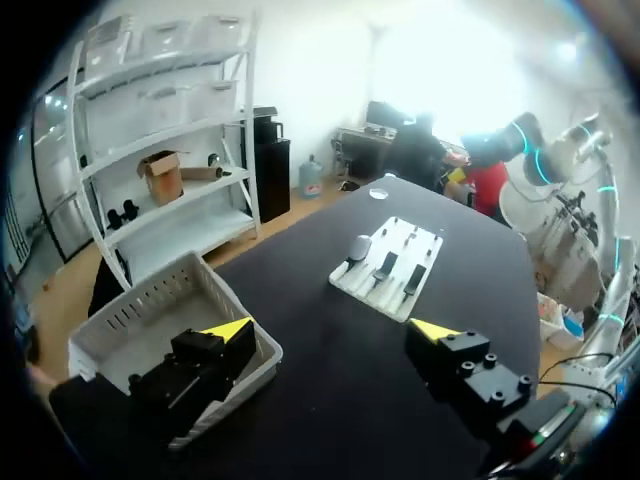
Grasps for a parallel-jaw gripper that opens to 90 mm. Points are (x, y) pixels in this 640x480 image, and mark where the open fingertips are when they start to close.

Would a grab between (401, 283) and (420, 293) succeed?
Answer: Yes

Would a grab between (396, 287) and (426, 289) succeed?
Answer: Yes

